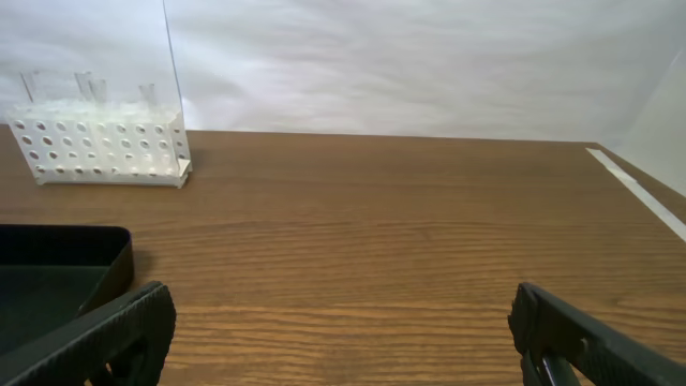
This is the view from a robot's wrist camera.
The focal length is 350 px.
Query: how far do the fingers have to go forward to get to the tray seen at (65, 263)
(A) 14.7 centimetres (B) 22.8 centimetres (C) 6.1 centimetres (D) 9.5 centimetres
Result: A
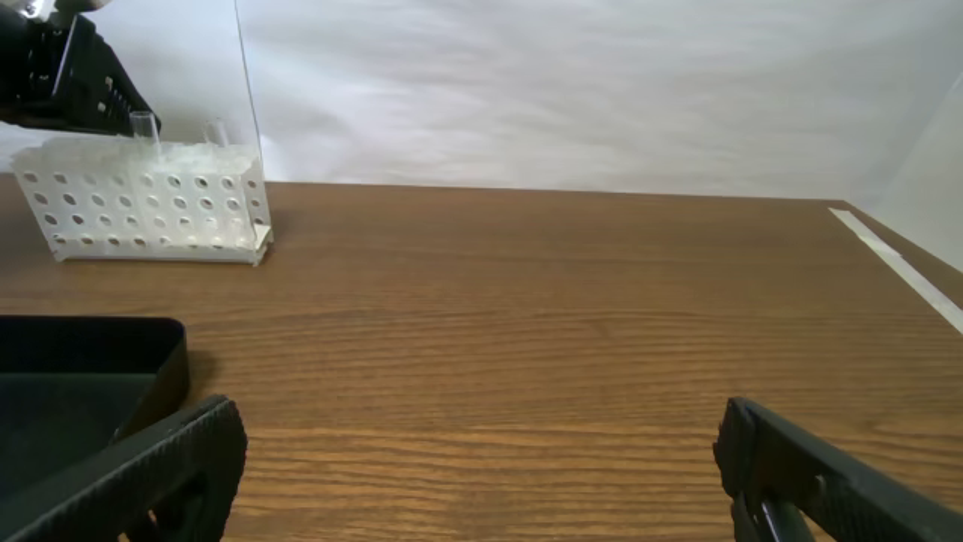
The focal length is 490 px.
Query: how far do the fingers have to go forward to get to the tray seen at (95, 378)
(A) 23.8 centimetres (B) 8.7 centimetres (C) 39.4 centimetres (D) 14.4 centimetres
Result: D
